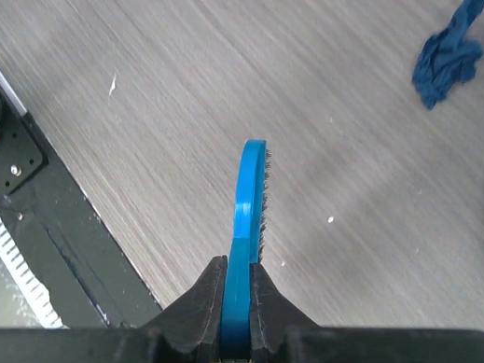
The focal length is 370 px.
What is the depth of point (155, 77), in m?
0.394
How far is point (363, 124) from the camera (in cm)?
34.6
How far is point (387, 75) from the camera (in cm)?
34.3
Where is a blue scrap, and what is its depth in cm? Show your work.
Location: (449, 51)
Opposite edges: (435, 34), (475, 70)
Size in the image = √((475 - 435)² + (70 - 34)²) = 54 px
True size ≈ 4.9 cm
Depth = focal length × true size / size in the image = 370 × 4.9 / 54 = 33.6 cm
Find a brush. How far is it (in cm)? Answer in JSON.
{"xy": [250, 201], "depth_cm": 15.8}
